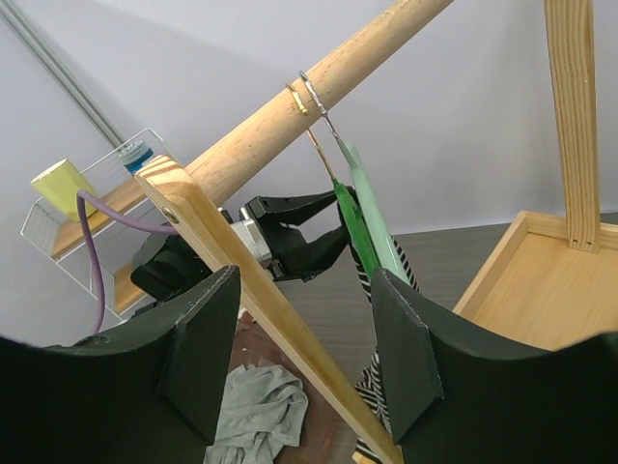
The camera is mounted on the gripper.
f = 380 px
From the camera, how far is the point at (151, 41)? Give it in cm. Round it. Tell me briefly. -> The point at (151, 41) sits 81 cm from the camera.
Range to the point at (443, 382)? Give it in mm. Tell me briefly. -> The point at (443, 382) is at a depth of 70 mm.
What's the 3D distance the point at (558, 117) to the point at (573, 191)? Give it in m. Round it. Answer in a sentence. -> The vector from the point at (558, 117) to the point at (573, 191) has a length of 0.14 m.
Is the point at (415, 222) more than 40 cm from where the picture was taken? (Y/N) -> Y
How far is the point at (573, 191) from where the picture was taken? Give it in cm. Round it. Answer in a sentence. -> The point at (573, 191) appears at a camera distance of 62 cm.
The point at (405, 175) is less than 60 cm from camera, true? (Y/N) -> N
